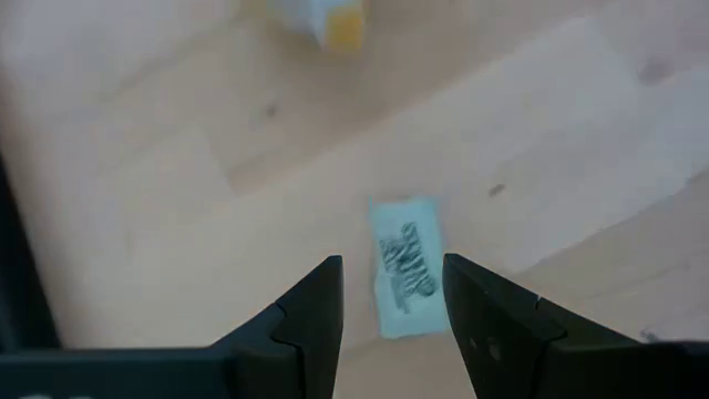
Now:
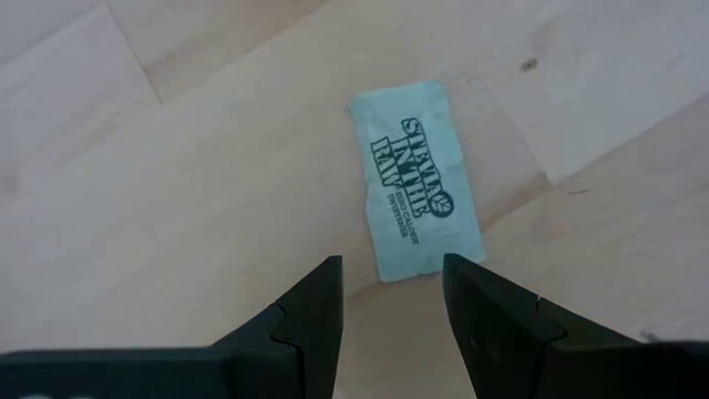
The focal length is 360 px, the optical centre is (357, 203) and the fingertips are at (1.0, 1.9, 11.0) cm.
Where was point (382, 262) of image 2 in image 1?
[384, 324]
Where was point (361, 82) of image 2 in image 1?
[375, 198]
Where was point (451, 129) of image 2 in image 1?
[437, 233]
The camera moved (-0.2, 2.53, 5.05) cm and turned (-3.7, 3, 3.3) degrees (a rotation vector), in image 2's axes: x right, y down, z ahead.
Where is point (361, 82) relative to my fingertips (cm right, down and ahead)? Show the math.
Match in image 1: (375, 198)
Lens distortion: small
With the camera's turn undone = (375, 198) rotated by (3.7, -3, -3.3) degrees = (355, 174)
Shift in y = 174 - 82 = 92 px
Pixels from centre = 174 - 203 = -29 px
Depth = (focal length · move down - pixels from centre · move ahead) / shift = (360 · 2.53 - (-29) · 5.05) / 92 = (910.8 - (-146.45)) / 92 = 1057.25 / 92 = 11.5 cm
Right of the camera = (x - centre x) · depth / focal length = (361 - 357) · 11.5 / 360 = 0.1 cm
Down from the camera = (y - centre y) · depth / focal length = (82 - 203) · 11.5 / 360 = -3.9 cm
Offset = (right, down, depth) - fingertips = (0.1, -3.9, 11.5) - (1.0, 1.9, 11.0) = (-0.9, -5.8, 0.5) cm
Is that point where the fingertips would close? no
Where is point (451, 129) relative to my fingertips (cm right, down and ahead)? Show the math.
Match in image 1: (437, 233)
Lens distortion: small
With the camera's turn undone = (437, 233) rotated by (3.7, -3, -3.3) degrees = (418, 205)
Shift in y = 205 - 129 = 76 px
Pixels from centre = 205 - 203 = 2 px
Depth = (focal length · move down - pixels from centre · move ahead) / shift = (360 · 2.53 - 2 · 5.05) / 76 = (910.8 - 10.1) / 76 = 900.7 / 76 = 11.9 cm
Right of the camera = (x - centre x) · depth / focal length = (451 - 357) · 11.9 / 360 = 3.1 cm
Down from the camera = (y - centre y) · depth / focal length = (129 - 203) · 11.9 / 360 = -2.4 cm
Offset = (right, down, depth) - fingertips = (3.1, -2.4, 11.9) - (1.0, 1.9, 11.0) = (2.1, -4.3, 0.9) cm
Is that point where the fingertips would close? no
